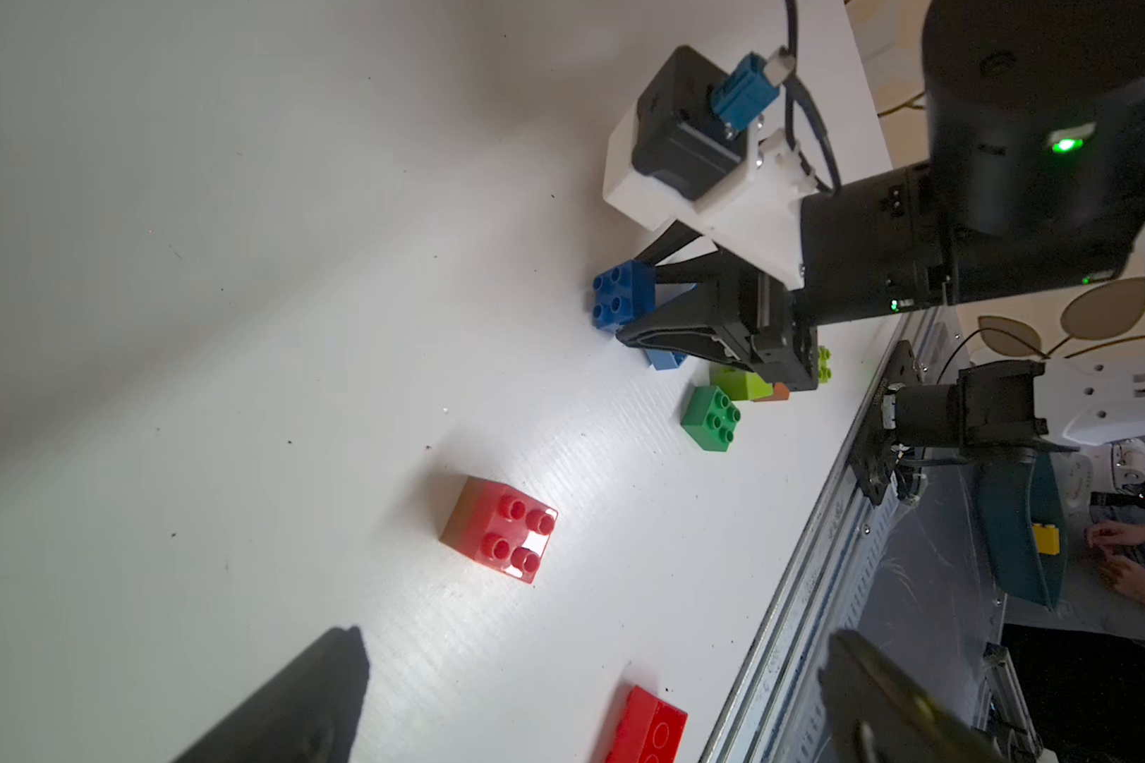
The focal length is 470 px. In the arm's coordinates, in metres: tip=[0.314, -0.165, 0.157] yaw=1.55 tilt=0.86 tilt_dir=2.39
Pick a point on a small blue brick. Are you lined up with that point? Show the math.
Small blue brick: pixel (626, 285)
Going straight down, the gripper lands at: (393, 545)
Error right in the image ≈ 0.113 m
Error up in the image ≈ 0.126 m
Image right, in the arm's axes = (cos(yaw), sin(yaw)) = (cos(1.55), sin(1.55)) = (0.021, 1.000)
Image up, in the arm's axes = (-sin(yaw), cos(yaw)) = (-1.000, 0.021)
Move = error right · image right + error up · image up = 0.113 · (0.021, 1.000) + 0.126 · (-1.000, 0.021) = (-0.124, 0.116) m
Target = tip + move = (0.314, -0.165) + (-0.124, 0.116) = (0.190, -0.049) m
Distance to move = √((-0.124)² + 0.116²) = 0.170 m
Lined up (within 0.02 m)? 0.170 ≥ 0.02, so no
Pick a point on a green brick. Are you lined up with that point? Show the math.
Green brick: pixel (711, 417)
Going straight down, the gripper lands at: (393, 545)
Error right in the image ≈ 0.194 m
Error up in the image ≈ 0.059 m
Image right, in the arm's axes = (cos(yaw), sin(yaw)) = (cos(1.55), sin(1.55)) = (0.021, 1.000)
Image up, in the arm's axes = (-sin(yaw), cos(yaw)) = (-1.000, 0.021)
Move = error right · image right + error up · image up = 0.194 · (0.021, 1.000) + 0.059 · (-1.000, 0.021) = (-0.055, 0.195) m
Target = tip + move = (0.314, -0.165) + (-0.055, 0.195) = (0.259, 0.030) m
Distance to move = √((-0.055)² + 0.195²) = 0.203 m
Lined up (within 0.02 m)? 0.203 ≥ 0.02, so no
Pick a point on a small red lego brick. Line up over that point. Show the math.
Small red lego brick: pixel (499, 526)
Going straight down, the gripper lands at: (393, 545)
Error right in the image ≈ 0.033 m
Error up in the image ≈ 0.009 m
Image right, in the arm's axes = (cos(yaw), sin(yaw)) = (cos(1.55), sin(1.55)) = (0.021, 1.000)
Image up, in the arm's axes = (-sin(yaw), cos(yaw)) = (-1.000, 0.021)
Move = error right · image right + error up · image up = 0.033 · (0.021, 1.000) + 0.009 · (-1.000, 0.021) = (-0.008, 0.033) m
Target = tip + move = (0.314, -0.165) + (-0.008, 0.033) = (0.306, -0.132) m
Distance to move = √((-0.008)² + 0.033²) = 0.034 m
Lined up before the move (within 0.02 m)? 0.034 ≥ 0.02, so no
